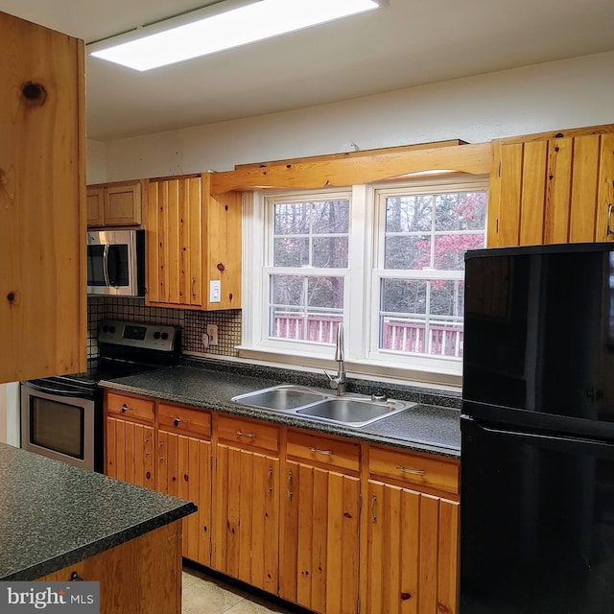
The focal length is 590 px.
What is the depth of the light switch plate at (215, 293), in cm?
344.9
